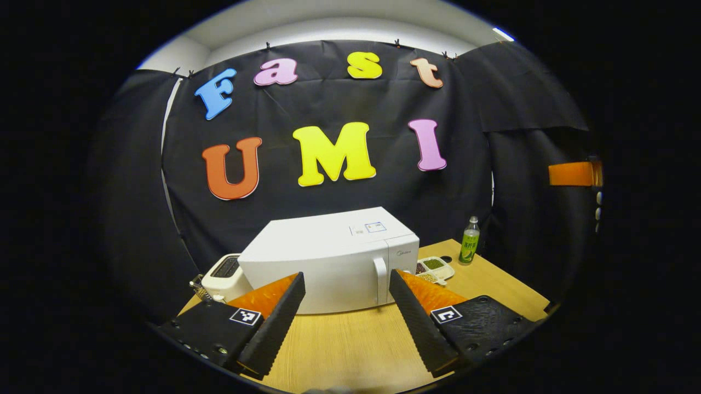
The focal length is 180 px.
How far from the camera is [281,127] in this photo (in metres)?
0.666

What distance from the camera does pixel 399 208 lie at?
2.542 feet

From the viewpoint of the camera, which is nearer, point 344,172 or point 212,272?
point 212,272

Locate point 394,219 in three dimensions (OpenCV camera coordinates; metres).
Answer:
(0.122, 0.062, 0.460)

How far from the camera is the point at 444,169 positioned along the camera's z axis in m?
0.764

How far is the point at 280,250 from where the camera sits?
33.2 cm

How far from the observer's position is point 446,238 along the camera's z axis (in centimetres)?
80.6

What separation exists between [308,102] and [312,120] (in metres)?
0.113

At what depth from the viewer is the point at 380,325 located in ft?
1.074

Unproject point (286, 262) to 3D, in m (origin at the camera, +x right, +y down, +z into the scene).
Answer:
(-0.122, 0.140, 0.305)

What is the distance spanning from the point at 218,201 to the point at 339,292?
0.662 metres

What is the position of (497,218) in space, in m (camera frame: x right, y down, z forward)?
(0.877, 0.128, 0.751)

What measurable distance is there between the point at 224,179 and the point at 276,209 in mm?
293

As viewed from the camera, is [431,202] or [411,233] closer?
[411,233]

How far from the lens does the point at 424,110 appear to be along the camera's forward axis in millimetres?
710

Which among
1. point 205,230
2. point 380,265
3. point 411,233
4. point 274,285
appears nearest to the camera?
point 274,285

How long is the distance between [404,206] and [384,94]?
63.2 cm

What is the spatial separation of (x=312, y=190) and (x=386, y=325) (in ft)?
2.065

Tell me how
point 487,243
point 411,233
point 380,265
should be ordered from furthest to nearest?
point 487,243
point 411,233
point 380,265

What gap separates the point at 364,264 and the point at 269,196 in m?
0.541

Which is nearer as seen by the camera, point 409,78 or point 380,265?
point 380,265

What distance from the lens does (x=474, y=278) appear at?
0.413m

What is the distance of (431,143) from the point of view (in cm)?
73.4
